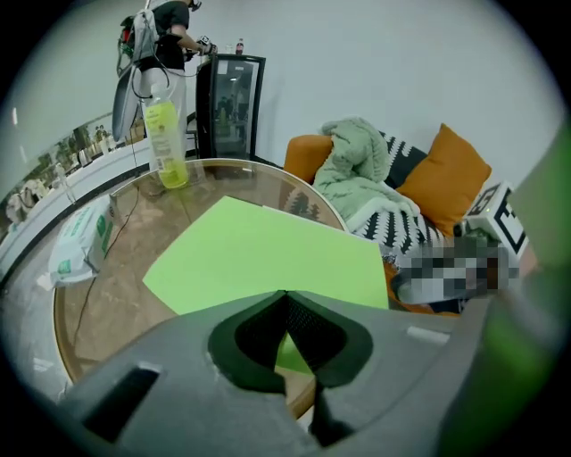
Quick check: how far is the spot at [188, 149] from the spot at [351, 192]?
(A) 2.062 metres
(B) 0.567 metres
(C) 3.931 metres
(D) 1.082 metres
A
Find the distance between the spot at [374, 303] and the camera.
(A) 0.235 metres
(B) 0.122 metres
B
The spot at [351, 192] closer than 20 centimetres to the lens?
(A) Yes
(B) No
B
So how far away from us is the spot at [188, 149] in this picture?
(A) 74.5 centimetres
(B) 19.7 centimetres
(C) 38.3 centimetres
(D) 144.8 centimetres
D
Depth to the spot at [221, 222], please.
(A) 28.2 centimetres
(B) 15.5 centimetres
B
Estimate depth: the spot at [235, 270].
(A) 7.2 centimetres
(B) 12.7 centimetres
B
